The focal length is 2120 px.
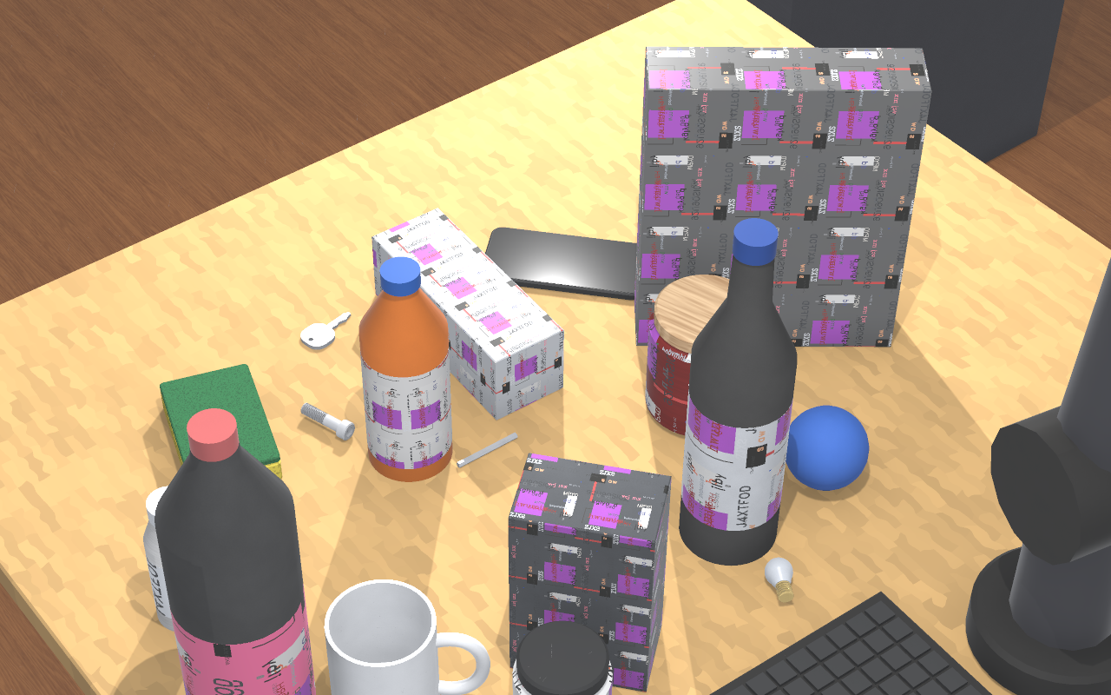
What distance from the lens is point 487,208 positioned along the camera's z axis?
1920 mm

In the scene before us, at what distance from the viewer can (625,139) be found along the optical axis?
199.6 centimetres

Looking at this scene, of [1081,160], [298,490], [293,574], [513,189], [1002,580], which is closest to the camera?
[293,574]

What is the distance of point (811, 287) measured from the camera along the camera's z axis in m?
1.75

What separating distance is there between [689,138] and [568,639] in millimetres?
422

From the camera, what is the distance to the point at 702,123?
1.63 m

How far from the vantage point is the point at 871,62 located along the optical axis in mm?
1633

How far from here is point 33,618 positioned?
5.222ft

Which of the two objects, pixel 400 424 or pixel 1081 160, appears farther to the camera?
pixel 1081 160

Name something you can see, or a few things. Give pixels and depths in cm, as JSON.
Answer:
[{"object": "bottle", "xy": [405, 377], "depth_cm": 159.6}]

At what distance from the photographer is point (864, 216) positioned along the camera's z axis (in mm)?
1692

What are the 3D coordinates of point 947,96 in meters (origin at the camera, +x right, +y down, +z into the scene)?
(0.575, -0.368, 3.110)

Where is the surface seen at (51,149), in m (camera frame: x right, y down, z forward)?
(-0.785, -0.308, 3.300)

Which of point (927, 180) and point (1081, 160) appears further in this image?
point (1081, 160)

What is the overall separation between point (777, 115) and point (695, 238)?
0.448 ft

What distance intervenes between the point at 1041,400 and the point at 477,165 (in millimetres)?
563

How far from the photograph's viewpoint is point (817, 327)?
1776 millimetres

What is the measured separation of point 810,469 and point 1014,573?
17.4cm
